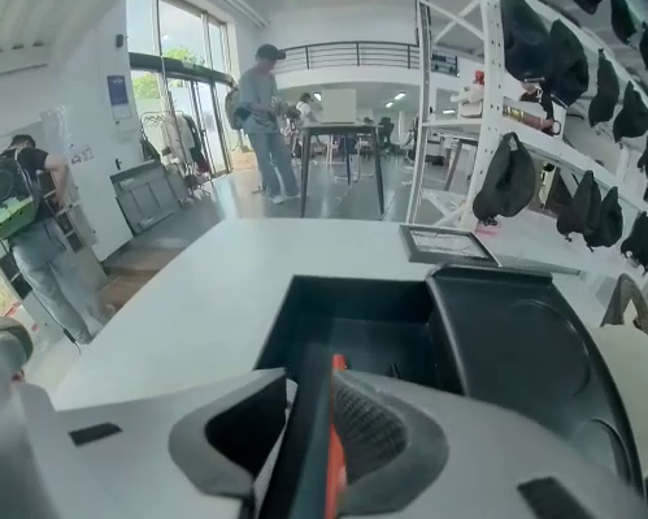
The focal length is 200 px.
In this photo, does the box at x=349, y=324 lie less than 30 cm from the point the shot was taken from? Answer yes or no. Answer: Yes
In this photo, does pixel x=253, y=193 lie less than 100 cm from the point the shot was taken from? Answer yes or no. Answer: No
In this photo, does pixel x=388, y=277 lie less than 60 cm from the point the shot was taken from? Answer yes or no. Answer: Yes
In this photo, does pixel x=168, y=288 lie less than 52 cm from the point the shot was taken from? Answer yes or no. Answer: Yes
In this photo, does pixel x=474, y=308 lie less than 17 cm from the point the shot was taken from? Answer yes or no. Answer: Yes
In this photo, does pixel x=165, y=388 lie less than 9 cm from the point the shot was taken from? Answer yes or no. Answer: No
